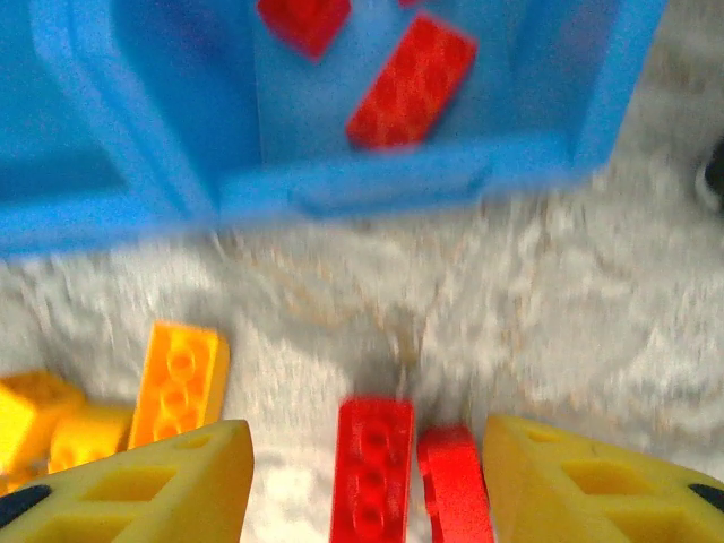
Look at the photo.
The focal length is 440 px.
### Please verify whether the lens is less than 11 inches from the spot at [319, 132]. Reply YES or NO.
YES

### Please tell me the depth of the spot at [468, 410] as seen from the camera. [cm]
Somewhere near 20 centimetres.

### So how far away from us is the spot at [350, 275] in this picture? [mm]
Estimated at 214 millimetres.

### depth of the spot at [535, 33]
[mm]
I'd say 174 millimetres.

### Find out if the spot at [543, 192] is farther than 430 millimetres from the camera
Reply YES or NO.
NO

